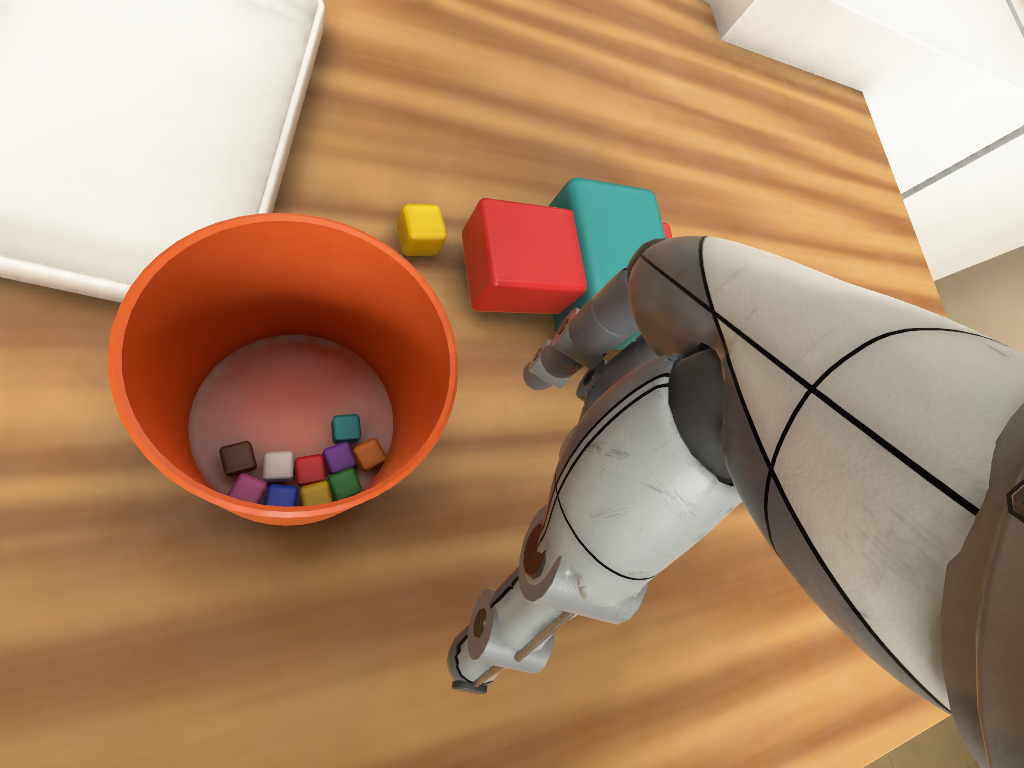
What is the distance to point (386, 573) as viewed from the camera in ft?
0.817

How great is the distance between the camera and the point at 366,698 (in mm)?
231

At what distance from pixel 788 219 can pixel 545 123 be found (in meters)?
0.267

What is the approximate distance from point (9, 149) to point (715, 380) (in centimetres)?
32.5

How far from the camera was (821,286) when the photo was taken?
7.8 cm

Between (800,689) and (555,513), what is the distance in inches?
13.61

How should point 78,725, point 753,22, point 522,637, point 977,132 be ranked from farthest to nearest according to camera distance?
point 977,132 > point 753,22 > point 78,725 > point 522,637

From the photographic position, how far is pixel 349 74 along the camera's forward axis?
322 millimetres

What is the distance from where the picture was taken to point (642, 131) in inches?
16.86

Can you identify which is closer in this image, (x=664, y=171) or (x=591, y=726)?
(x=591, y=726)

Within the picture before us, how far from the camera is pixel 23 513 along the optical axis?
0.200m

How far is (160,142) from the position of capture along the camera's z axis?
25.8 centimetres

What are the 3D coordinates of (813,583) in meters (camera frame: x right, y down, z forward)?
(0.038, 0.025, 0.062)

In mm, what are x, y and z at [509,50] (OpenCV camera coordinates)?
(-2, -263, 389)

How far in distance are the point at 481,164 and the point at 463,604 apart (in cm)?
28.4

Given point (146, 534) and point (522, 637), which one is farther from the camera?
point (146, 534)

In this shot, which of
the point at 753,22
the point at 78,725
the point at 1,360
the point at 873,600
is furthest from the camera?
the point at 753,22

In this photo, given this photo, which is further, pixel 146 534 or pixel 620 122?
pixel 620 122

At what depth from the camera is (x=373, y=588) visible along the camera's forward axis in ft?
0.803

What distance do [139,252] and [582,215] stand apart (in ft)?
0.769

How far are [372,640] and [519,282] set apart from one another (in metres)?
0.196

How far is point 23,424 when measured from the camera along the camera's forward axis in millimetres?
208

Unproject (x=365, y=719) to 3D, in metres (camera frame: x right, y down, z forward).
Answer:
(-0.068, 0.155, 0.228)
